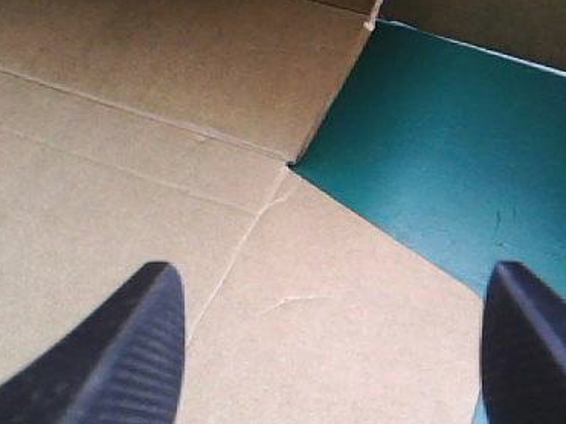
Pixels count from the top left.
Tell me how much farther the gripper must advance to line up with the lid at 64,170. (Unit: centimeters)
Along the tool axis, the lid at 64,170 sits beyond the tool tip by 18.3 centimeters.
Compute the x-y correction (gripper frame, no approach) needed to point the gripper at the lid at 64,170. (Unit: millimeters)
The in-plane displacement from the gripper axis to the lid at 64,170 amounts to 108 millimeters to the left and 59 millimeters down.
